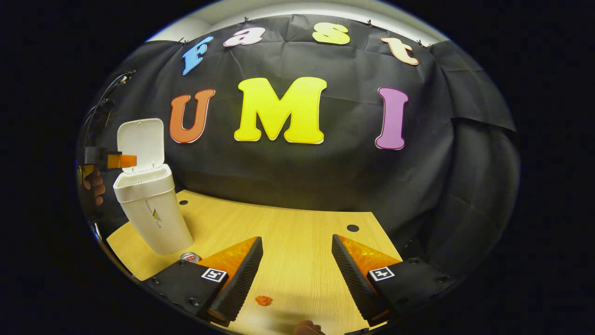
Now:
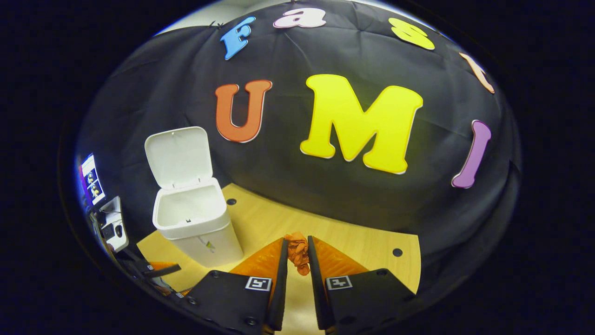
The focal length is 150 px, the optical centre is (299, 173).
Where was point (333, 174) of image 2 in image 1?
[265, 156]
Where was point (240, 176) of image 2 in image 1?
[190, 179]
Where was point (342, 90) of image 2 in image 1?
[263, 87]
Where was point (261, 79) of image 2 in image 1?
[207, 89]
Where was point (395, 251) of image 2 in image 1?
[349, 227]
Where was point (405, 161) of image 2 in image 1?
[320, 131]
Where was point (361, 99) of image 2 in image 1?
[277, 91]
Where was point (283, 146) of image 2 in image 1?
[222, 140]
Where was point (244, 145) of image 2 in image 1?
[192, 146]
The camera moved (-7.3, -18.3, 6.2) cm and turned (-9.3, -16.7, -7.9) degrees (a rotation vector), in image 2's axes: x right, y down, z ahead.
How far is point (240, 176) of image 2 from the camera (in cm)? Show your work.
Same point in image 1: (190, 179)
Lens distortion: too large to triangulate
Depth ~ 73.9 cm
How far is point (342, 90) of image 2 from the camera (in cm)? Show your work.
Same point in image 1: (263, 87)
Lens distortion: too large to triangulate
Depth ~ 36.8 cm
